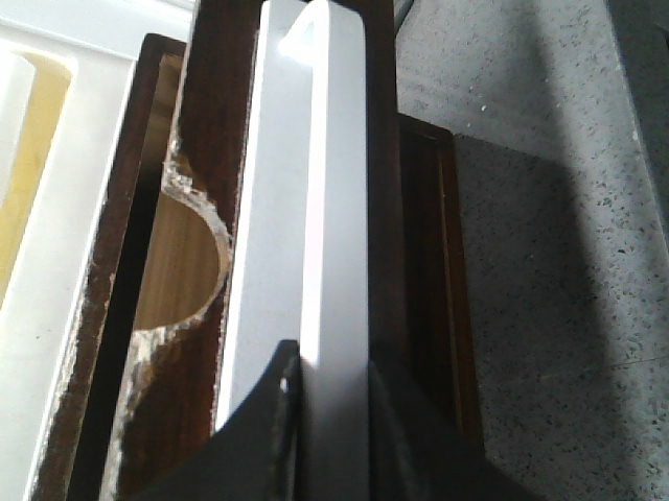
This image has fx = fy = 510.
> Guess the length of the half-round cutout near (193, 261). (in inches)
It comes to about 1.2 inches.
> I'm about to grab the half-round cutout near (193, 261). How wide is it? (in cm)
Looks like 1.8 centimeters.
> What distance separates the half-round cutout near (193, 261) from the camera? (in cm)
Maybe 13.2 centimeters.
